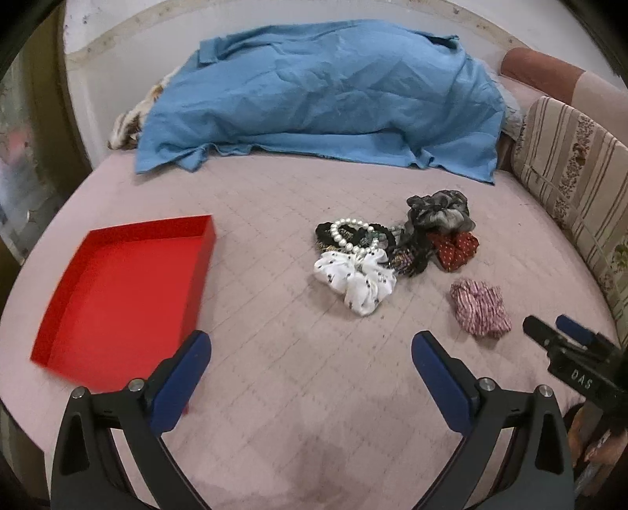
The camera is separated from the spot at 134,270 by 25.9 cm.
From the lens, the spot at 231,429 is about 15.8 cm away.
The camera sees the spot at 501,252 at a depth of 31.7 cm.
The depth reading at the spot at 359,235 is 31.6 cm.
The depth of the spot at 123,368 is 17.5 cm.
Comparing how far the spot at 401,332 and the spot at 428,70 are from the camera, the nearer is the spot at 401,332.
